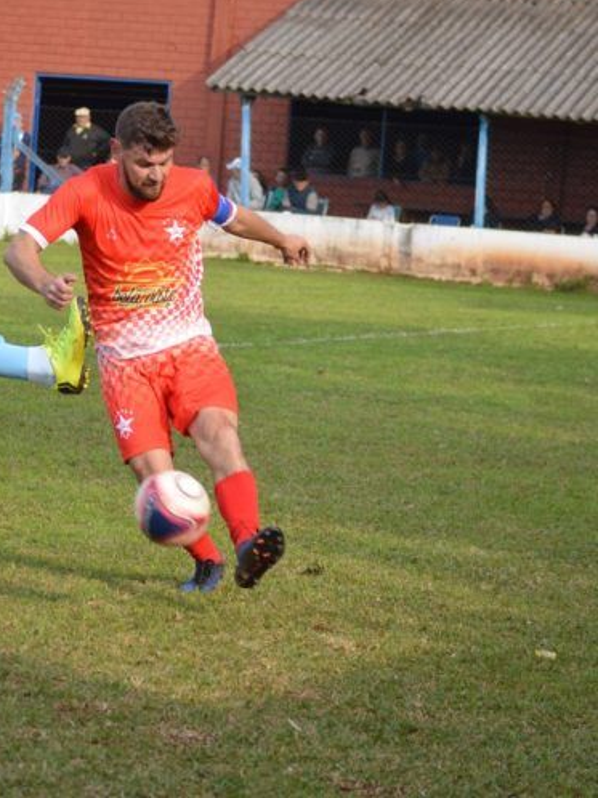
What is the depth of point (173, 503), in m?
6.30
